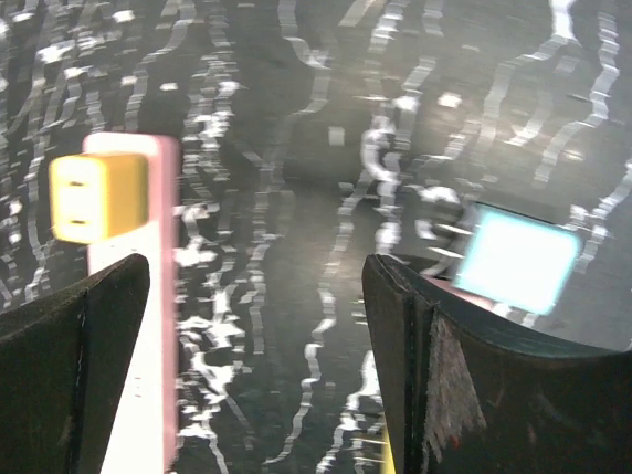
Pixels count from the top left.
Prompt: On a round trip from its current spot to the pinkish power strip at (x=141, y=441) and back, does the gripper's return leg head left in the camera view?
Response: no

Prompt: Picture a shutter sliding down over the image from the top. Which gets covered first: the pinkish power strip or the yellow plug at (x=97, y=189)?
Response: the yellow plug

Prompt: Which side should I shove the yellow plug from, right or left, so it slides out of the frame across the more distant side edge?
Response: left

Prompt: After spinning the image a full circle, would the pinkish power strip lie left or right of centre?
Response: left

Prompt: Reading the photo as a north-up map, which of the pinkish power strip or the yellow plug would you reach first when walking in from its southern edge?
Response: the pinkish power strip

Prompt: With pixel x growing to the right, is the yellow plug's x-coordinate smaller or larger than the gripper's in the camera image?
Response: smaller

